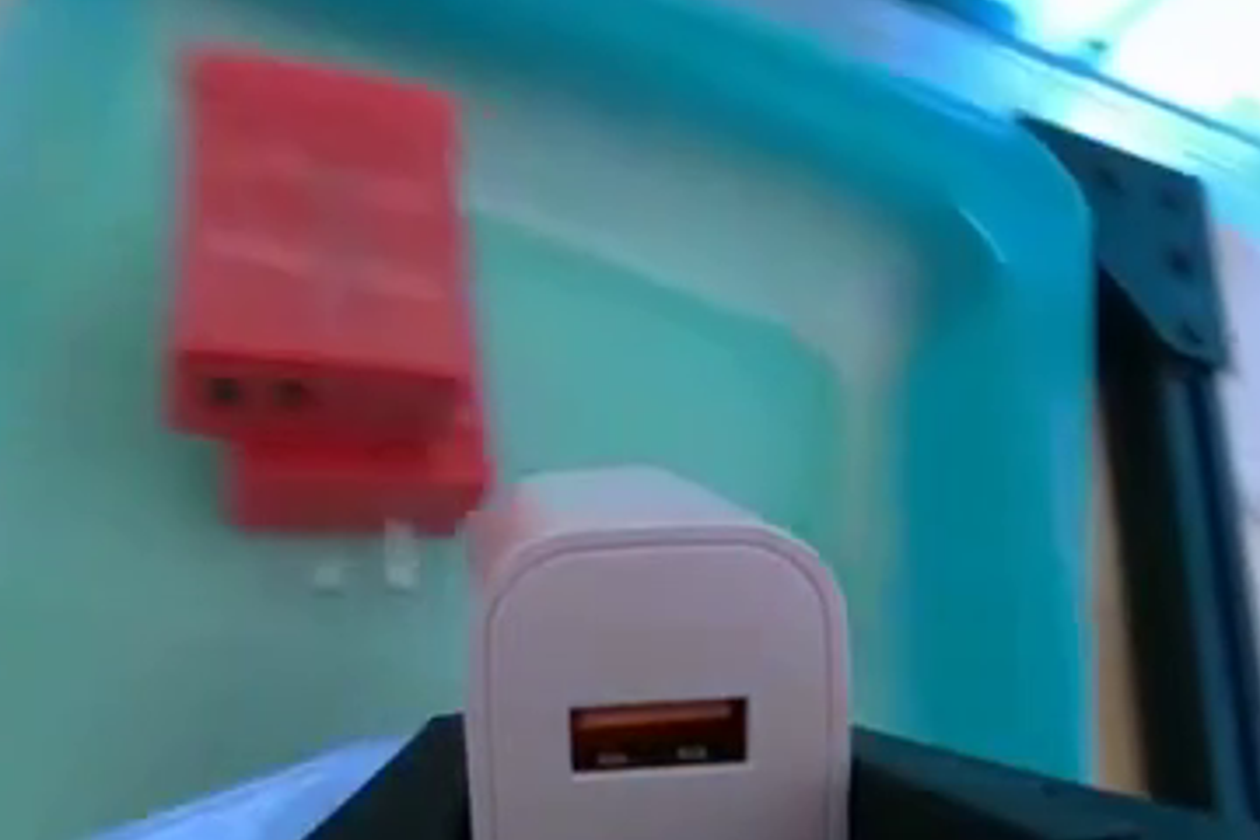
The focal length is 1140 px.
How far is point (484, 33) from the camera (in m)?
0.248
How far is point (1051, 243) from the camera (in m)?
0.230
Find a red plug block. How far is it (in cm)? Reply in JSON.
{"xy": [323, 341], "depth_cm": 17.1}
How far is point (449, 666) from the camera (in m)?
0.216
